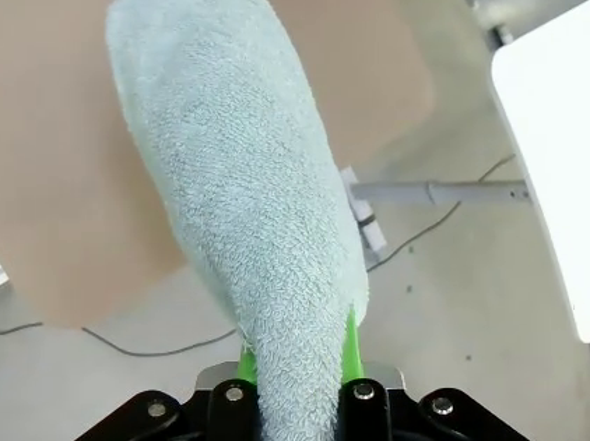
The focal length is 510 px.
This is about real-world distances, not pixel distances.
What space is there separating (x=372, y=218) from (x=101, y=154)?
4.154 ft

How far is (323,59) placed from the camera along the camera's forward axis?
2.005 feet

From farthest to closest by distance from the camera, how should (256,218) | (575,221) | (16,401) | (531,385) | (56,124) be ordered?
(531,385) > (16,401) > (575,221) > (56,124) > (256,218)

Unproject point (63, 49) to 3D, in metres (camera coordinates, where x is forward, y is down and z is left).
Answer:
(0.494, -0.184, 0.255)

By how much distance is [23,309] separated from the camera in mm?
1262

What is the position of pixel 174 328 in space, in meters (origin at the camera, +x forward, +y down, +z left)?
(1.431, 0.318, 0.351)

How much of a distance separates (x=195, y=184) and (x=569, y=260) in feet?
2.896

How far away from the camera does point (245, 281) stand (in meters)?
0.125

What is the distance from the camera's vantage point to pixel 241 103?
14.3 centimetres

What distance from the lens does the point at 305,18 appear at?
1.966ft

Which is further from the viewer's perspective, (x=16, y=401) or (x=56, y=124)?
(x=16, y=401)

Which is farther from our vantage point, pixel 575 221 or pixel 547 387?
pixel 547 387

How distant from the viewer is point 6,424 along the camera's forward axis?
4.076ft

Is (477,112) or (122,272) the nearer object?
(122,272)

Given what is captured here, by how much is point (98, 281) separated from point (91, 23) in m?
0.286

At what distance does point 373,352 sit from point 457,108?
0.971 metres

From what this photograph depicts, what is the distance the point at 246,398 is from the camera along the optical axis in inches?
4.09

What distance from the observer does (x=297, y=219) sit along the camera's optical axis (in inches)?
5.12

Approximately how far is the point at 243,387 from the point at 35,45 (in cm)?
51.5

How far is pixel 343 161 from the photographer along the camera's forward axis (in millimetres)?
629

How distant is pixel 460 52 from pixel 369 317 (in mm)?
1078

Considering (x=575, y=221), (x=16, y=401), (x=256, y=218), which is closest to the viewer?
(x=256, y=218)

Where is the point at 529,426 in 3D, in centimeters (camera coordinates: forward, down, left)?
(212.5, 100.7, -111.3)
